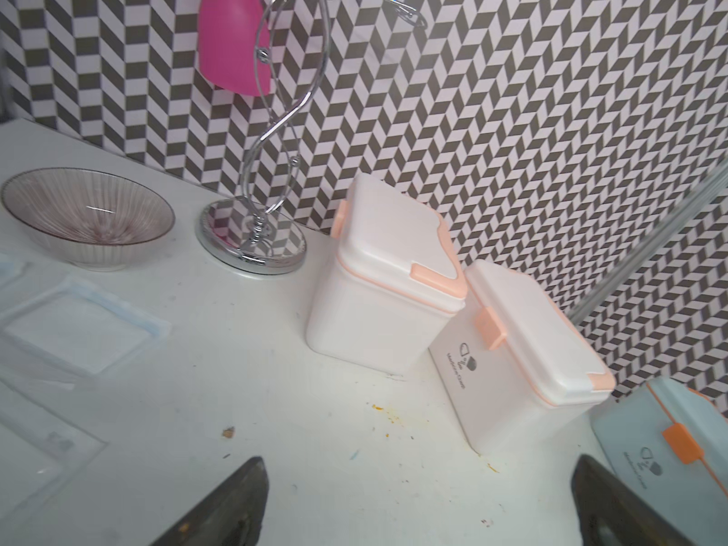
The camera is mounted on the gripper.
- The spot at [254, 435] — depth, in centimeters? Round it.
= 29
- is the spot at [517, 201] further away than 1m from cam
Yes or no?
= No.
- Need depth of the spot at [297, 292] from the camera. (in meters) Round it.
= 0.46
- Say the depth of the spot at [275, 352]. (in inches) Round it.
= 14
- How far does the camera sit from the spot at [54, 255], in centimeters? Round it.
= 34
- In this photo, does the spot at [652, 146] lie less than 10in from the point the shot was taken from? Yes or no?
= No.
